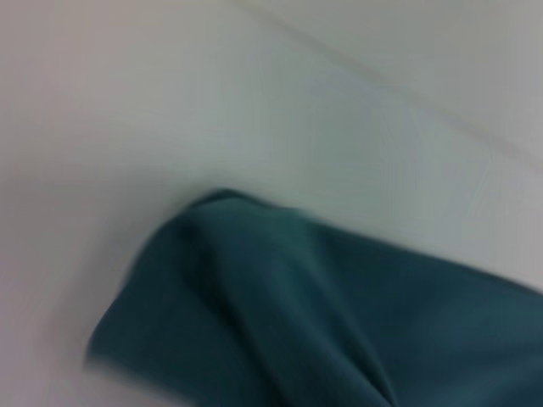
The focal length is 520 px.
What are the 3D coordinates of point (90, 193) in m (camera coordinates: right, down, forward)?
(-0.088, -0.007, 0.259)

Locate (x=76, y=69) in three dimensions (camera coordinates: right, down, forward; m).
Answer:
(-0.099, -0.072, 0.274)

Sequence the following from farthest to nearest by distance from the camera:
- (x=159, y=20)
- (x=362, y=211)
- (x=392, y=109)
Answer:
(x=392, y=109) > (x=362, y=211) > (x=159, y=20)

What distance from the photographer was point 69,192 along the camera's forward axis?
0.253 metres

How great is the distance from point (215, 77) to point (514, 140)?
0.332m

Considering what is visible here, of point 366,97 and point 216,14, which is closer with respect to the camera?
point 216,14

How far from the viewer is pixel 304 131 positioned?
35.3 cm

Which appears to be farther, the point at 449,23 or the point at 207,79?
the point at 449,23

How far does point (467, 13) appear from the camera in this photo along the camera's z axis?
0.527m

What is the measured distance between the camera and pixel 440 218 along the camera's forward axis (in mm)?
411

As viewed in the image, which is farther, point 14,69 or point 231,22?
point 231,22

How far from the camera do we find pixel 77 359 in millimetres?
234

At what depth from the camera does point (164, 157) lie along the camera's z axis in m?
0.288

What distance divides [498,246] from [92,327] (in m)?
0.346

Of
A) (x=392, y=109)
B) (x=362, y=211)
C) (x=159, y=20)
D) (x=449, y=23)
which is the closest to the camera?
(x=159, y=20)

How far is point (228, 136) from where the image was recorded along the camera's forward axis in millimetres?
317

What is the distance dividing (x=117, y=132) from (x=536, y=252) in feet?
1.283

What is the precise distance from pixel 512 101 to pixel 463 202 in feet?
0.541

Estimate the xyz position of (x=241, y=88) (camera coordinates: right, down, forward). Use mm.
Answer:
(-16, -76, 333)

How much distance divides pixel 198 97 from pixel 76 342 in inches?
6.12

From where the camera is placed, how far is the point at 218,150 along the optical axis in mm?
309

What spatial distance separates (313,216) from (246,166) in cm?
5.7

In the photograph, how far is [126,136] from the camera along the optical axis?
279mm
